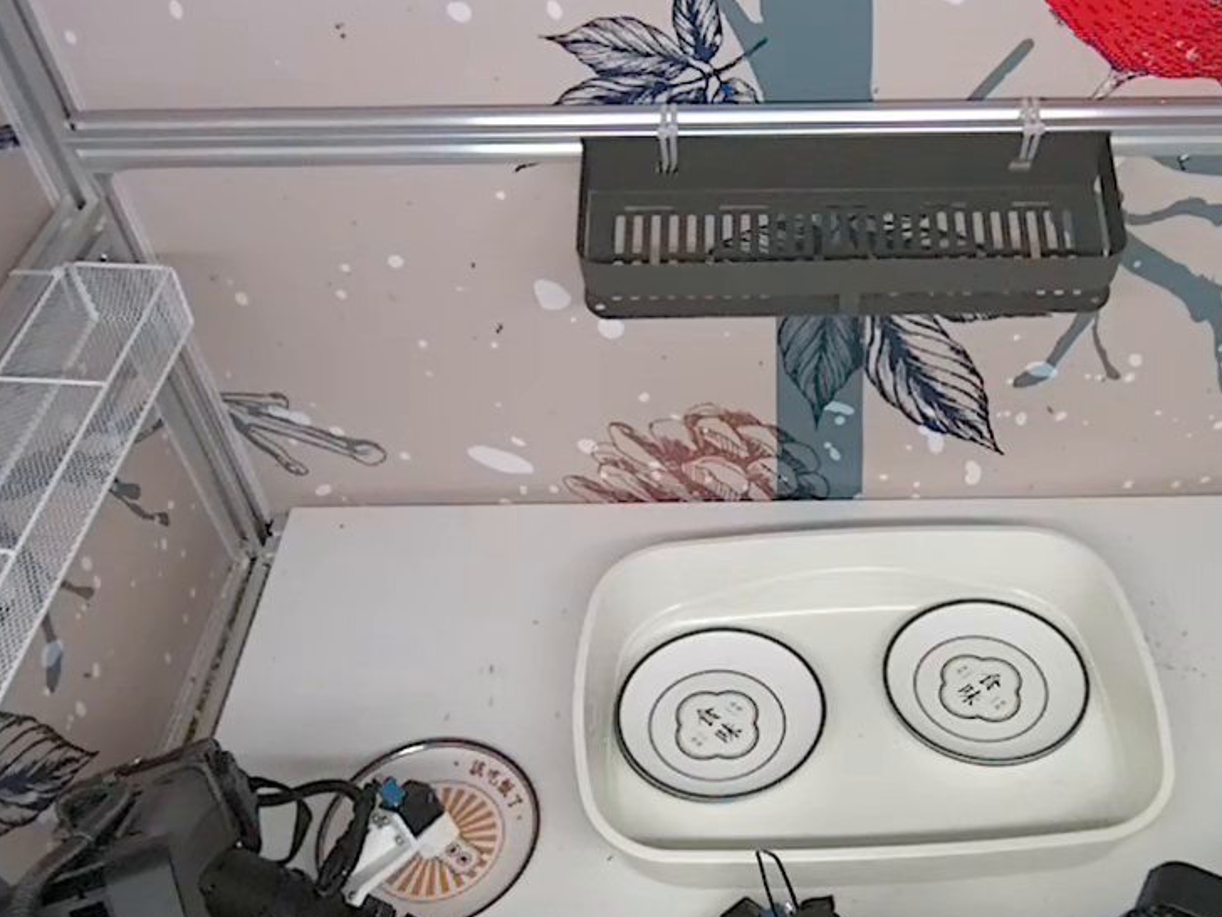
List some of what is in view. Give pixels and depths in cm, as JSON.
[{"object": "black hanging wire basket", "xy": [769, 224], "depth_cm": 108.0}]
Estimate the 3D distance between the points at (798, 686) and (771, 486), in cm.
27.2
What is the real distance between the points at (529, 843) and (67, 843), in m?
0.473
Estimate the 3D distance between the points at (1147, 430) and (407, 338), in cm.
71.7
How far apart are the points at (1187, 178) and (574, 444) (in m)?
0.610
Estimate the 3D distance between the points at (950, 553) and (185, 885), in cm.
72.3
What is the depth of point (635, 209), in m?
0.963
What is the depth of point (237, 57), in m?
0.921
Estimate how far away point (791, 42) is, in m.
0.931
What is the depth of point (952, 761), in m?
1.033
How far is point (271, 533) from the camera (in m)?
1.259
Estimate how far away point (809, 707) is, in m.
1.054
